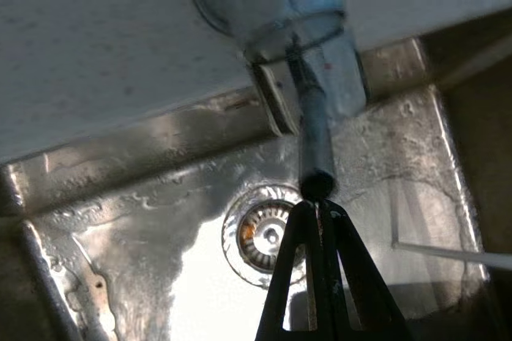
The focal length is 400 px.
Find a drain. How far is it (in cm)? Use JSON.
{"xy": [253, 227], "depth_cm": 43.7}
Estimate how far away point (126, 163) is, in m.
0.397
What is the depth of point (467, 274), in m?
0.483
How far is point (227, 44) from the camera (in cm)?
21.2
